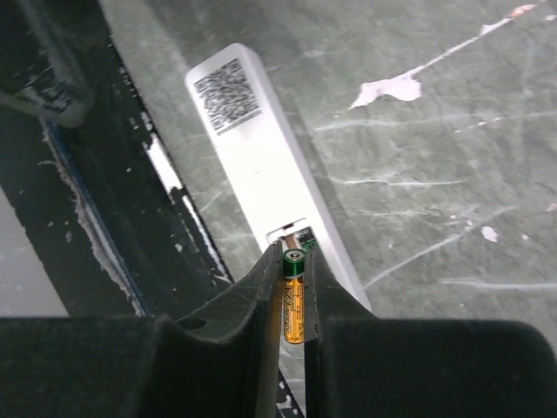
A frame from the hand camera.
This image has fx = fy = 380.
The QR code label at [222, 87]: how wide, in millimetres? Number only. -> 25
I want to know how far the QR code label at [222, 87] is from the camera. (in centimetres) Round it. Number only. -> 18
